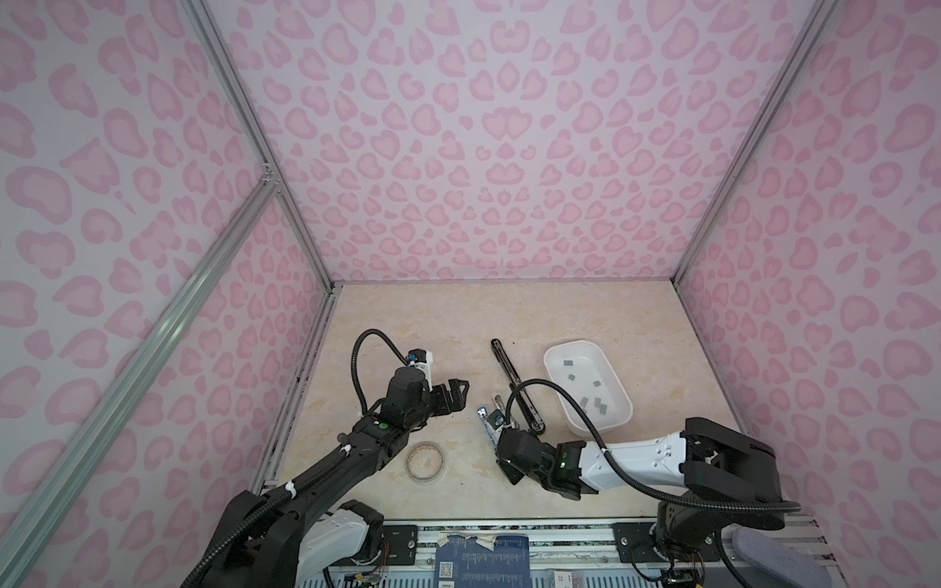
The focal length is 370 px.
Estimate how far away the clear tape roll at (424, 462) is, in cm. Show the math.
Opposite edges: (410, 476), (439, 448)
Physical size ~ 8.9 cm
Size in pixels = sqrt((439 - 410)**2 + (476 - 448)**2) = 40 px
Distance = focal length * physical size / size in pixels = 370 * 8.9 / 40 = 82.3 cm
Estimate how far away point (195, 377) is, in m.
0.731
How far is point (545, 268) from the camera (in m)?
1.236
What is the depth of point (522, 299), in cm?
119.4
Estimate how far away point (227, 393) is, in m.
0.815
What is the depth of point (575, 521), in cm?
78.6
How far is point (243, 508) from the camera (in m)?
0.426
